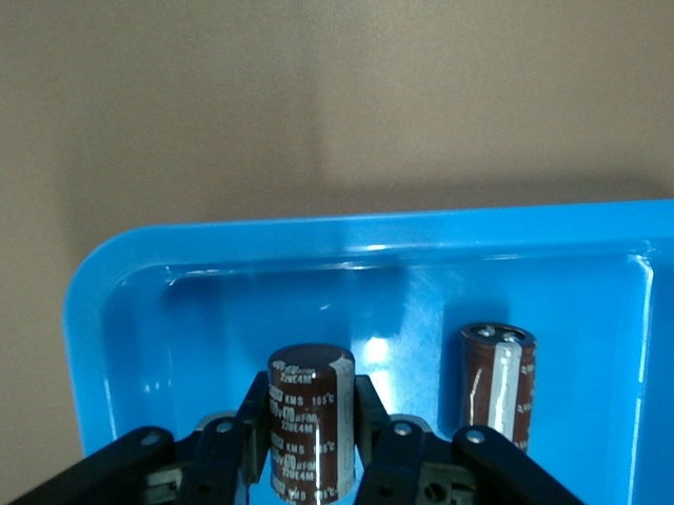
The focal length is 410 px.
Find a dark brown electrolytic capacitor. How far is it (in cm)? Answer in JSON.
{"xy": [310, 374], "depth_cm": 12.7}
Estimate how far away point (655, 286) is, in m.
0.18
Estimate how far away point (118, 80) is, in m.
0.16
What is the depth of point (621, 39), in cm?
16.6
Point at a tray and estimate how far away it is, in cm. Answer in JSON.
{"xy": [179, 310], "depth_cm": 17.0}
